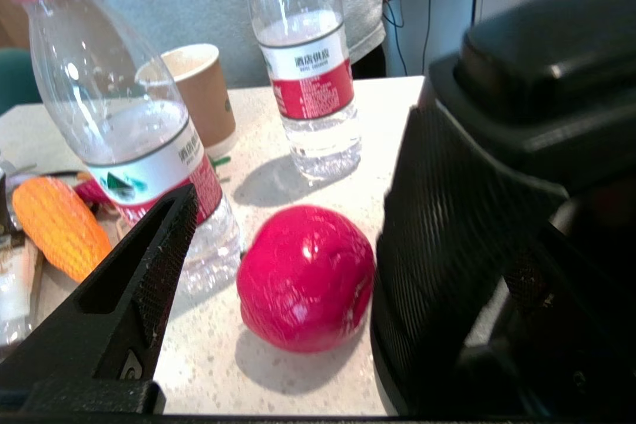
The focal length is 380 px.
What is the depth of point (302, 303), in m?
0.183
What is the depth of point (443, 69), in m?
0.069
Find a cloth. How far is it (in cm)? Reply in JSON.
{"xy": [175, 22], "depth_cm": 51.0}
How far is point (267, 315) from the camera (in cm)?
18.9
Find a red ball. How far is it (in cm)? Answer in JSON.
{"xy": [306, 271], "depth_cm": 18.5}
